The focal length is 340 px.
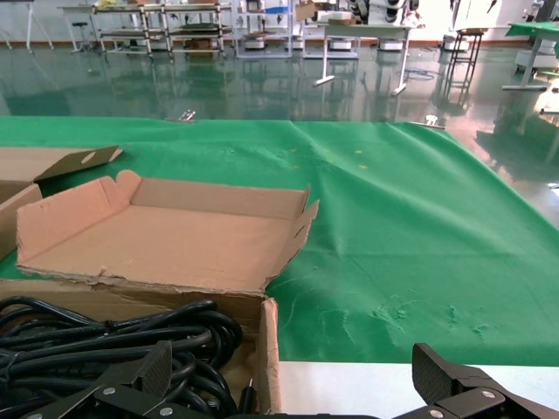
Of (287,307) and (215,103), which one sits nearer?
(287,307)

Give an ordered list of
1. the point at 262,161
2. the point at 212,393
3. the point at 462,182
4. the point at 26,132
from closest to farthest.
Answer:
1. the point at 212,393
2. the point at 462,182
3. the point at 262,161
4. the point at 26,132

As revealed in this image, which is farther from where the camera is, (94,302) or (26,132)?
(26,132)

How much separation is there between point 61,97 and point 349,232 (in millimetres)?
3875

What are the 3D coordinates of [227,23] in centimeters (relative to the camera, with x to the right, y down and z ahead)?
(-73.5, -257.6, 464.5)

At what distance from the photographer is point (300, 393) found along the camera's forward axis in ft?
0.78

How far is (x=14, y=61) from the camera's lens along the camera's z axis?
453.4cm

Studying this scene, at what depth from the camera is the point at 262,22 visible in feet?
14.82

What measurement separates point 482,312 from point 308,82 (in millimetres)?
3606

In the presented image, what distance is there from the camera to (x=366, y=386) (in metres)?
0.24

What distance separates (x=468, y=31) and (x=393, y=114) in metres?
1.84

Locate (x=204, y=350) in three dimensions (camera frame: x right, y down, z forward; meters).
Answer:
(-0.058, 0.106, 0.261)

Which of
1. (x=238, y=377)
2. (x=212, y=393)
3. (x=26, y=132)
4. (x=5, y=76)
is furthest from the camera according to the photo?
(x=5, y=76)

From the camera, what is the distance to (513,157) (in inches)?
84.86

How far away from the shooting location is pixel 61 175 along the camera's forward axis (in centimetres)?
48.7

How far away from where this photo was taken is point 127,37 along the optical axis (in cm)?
482.6

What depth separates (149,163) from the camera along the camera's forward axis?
0.56 m

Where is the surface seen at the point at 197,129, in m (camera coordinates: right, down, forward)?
(-0.166, -0.163, 0.679)

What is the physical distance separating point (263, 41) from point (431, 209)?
4852mm

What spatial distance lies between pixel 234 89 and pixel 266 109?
2.274ft

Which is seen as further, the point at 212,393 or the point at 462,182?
the point at 462,182

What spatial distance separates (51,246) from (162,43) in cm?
535.3

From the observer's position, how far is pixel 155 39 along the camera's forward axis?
15.894 ft
